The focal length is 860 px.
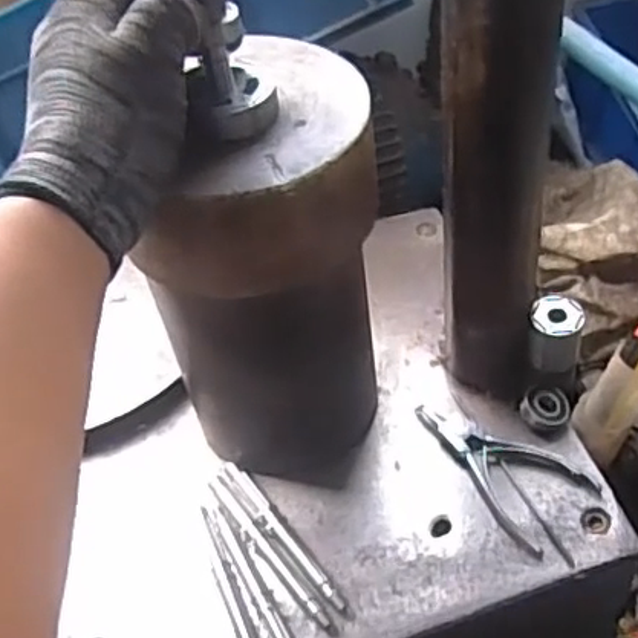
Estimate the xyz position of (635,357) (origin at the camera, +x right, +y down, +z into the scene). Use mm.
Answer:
(246, 30, 640)

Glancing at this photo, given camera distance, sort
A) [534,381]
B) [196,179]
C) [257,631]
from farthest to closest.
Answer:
1. [534,381]
2. [257,631]
3. [196,179]

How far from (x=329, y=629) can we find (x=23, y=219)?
31.2 cm

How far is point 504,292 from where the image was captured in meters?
0.578

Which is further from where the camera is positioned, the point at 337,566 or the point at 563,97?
the point at 563,97

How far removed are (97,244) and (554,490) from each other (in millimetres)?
354

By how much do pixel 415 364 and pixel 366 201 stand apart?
20.4 centimetres

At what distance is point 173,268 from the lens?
466 mm

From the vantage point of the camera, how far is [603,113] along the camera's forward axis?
105.1 centimetres

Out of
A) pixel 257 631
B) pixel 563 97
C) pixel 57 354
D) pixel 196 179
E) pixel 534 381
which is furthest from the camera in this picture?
pixel 563 97

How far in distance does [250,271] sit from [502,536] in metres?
0.250

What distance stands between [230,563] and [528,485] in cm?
20.6

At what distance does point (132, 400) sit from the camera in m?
0.669

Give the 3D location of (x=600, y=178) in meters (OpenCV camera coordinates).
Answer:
(0.311, -0.155, 0.924)

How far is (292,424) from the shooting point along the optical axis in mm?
562

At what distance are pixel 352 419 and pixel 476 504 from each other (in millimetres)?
105

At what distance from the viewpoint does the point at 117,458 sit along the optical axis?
0.635 meters

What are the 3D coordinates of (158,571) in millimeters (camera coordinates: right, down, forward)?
(-102, 164, 567)

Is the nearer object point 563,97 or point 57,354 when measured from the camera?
point 57,354

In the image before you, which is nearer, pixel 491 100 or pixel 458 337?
pixel 491 100

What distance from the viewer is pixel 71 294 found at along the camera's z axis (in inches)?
13.80

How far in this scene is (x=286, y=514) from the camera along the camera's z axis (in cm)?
57.8

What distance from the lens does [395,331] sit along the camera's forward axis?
68.7 centimetres
